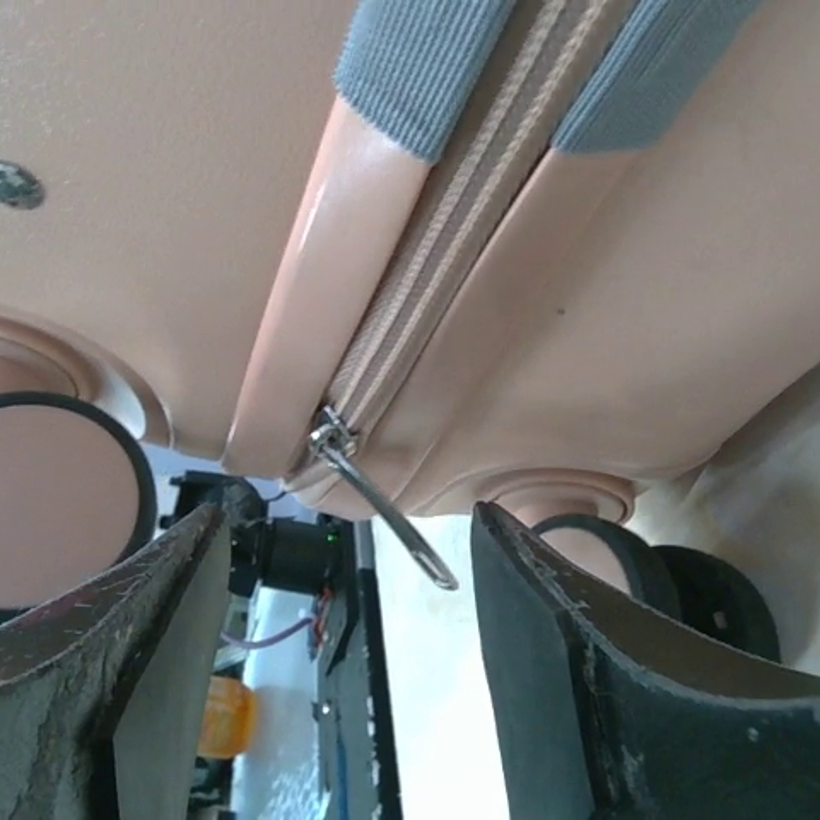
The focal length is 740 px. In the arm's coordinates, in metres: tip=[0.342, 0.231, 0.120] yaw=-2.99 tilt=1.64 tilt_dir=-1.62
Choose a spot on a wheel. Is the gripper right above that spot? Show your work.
Wheel: at (723, 605)
Where the gripper would land: (791, 621)
Gap right in the picture ~ -0.006 m
Gap up in the picture ~ 0.006 m
Picture right, in the arm's axes = (cos(yaw), sin(yaw)) = (cos(-2.99), sin(-2.99)) = (-0.989, -0.151)
Picture up, in the arm's axes = (-sin(yaw), cos(yaw)) = (0.151, -0.989)
Move = gap right * picture right + gap up * picture up = -0.006 * (-0.989, -0.151) + 0.006 * (0.151, -0.989) = (0.007, -0.005) m
Goal = tip + move = (0.342, 0.231) + (0.007, -0.005) = (0.349, 0.226) m
Length of the move = sqrt(0.007**2 + (-0.005)**2) = 0.009 m
Lined up (within 0.02 m)? 0.009 < 0.02, so yes
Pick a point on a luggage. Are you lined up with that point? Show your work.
Luggage: at (506, 226)
Where the gripper would land: (791, 621)
Gap right in the picture ~ 0.071 m, ignoring height (the point only appears left of the landing spot because of the viewpoint)
Gap up in the picture ~ -0.012 m, ignoring height (the point only appears above the landing spot because of the viewpoint)
Picture right, in the arm's axes = (cos(yaw), sin(yaw)) = (cos(-2.99), sin(-2.99)) = (-0.989, -0.151)
Picture up, in the arm's axes = (-sin(yaw), cos(yaw)) = (0.151, -0.989)
Move = gap right * picture right + gap up * picture up = 0.071 * (-0.989, -0.151) + (-0.012) * (0.151, -0.989) = (-0.072, 0.001) m
Goal = tip + move = (0.342, 0.231) + (-0.072, 0.001) = (0.270, 0.232) m
Length of the move = sqrt((-0.072)**2 + 0.001**2) = 0.072 m
Lined up (within 0.02 m)? 0.072 >= 0.02, so no
